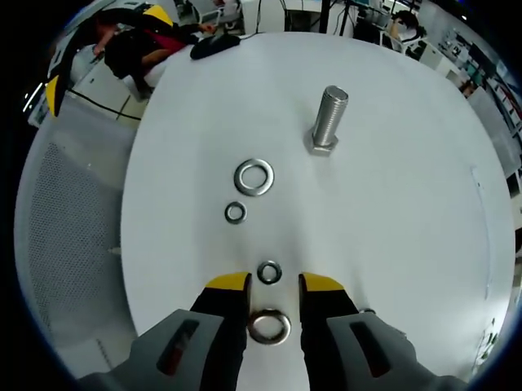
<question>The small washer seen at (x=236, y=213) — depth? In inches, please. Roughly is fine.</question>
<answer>The camera is 6 inches from the small washer seen at (x=236, y=213).</answer>
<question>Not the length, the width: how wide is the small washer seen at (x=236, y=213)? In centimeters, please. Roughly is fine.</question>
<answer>Just about 2 centimeters.</answer>
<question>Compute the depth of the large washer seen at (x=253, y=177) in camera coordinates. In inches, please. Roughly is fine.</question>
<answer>The depth is 6 inches.</answer>
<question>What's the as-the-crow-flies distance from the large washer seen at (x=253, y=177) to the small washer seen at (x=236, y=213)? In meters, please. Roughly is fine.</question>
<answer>Close to 0.04 meters.</answer>
